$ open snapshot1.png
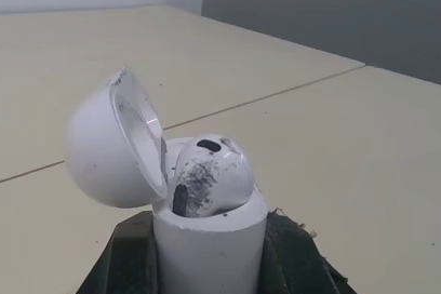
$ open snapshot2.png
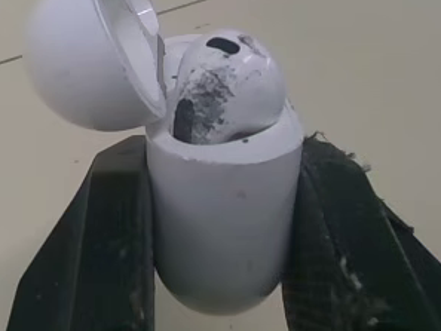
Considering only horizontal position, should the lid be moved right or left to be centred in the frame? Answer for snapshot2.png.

Right

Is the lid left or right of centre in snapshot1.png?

Left

